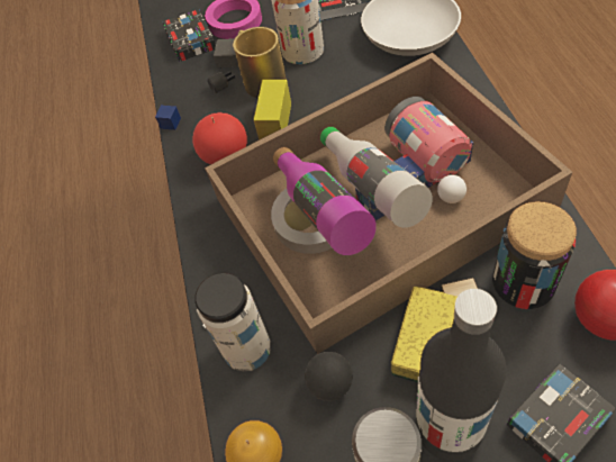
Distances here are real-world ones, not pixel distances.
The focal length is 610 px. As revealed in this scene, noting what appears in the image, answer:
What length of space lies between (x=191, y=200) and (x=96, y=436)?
3.184 feet

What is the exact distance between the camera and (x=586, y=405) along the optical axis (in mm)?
672

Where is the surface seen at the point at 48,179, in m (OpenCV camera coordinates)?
(-0.914, -0.183, 2.162)

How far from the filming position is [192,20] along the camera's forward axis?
1152mm

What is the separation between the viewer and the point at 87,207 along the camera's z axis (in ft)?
6.78

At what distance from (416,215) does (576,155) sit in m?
1.40

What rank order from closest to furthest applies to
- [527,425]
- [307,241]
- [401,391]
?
1. [527,425]
2. [401,391]
3. [307,241]

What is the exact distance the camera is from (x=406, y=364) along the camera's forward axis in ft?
2.35

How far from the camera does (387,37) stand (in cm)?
109.3

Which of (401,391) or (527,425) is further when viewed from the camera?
(401,391)

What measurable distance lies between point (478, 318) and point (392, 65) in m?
0.70

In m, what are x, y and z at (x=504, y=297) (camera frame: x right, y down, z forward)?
(0.248, 0.084, 0.772)

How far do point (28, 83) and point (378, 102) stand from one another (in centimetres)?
200.3

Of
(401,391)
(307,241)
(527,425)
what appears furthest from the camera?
(307,241)

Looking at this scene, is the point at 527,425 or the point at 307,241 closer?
the point at 527,425

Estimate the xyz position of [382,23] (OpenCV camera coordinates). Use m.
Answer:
(0.137, -0.381, 1.108)

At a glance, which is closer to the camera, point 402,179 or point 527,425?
point 527,425

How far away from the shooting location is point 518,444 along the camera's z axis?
68.4 centimetres

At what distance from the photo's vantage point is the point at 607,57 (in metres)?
2.17

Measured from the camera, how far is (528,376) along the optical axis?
72.6 cm

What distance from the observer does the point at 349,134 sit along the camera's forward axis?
97.4 cm

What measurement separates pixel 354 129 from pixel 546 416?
20.07 inches

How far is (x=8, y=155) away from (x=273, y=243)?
1761 mm
